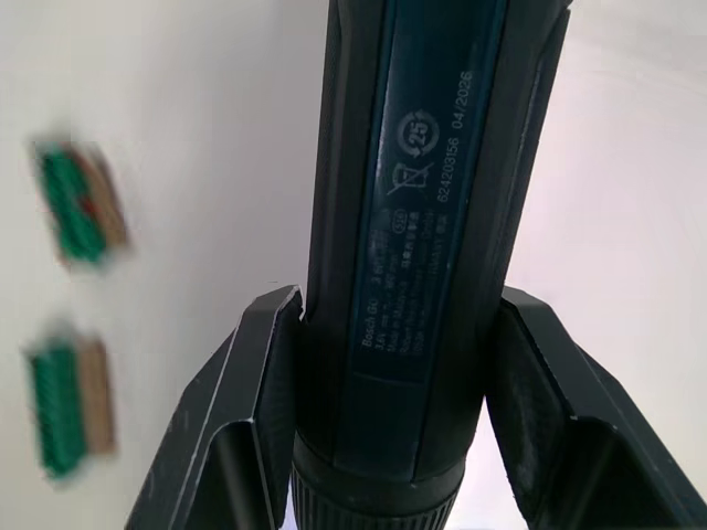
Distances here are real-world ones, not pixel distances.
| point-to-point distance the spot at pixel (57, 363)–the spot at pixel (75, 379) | 0.010m |
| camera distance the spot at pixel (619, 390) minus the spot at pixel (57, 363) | -0.120m |
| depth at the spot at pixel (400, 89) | 0.061m |
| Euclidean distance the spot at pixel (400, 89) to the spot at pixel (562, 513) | 0.066m |
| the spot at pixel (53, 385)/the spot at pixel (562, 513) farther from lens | the spot at pixel (53, 385) |
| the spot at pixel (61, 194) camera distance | 0.185m |
